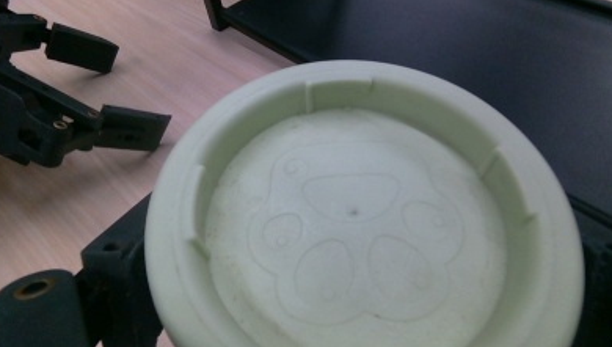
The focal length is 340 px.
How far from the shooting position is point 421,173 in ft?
0.258

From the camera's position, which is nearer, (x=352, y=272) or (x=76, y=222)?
(x=352, y=272)

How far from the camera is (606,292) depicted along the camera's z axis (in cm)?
6.2

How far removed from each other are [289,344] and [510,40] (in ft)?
0.903

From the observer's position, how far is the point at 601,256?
6.2cm

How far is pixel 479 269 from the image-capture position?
6.6 centimetres

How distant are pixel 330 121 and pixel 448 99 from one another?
0.095 ft

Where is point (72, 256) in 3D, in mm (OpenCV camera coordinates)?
(-119, 42, 175)

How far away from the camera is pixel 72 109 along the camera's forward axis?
0.161 m

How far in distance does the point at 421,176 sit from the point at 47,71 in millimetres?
305

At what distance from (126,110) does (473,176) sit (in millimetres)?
174

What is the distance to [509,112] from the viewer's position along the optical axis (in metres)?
0.209

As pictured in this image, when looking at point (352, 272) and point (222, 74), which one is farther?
point (222, 74)

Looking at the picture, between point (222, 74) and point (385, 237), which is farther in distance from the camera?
point (222, 74)

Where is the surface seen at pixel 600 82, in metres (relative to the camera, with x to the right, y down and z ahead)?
(0.193, -0.060, 0.219)

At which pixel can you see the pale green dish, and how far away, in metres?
[363, 220], 0.072 metres

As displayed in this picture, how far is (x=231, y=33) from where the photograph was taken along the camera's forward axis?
11.20 inches

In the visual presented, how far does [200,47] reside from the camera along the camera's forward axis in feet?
0.903
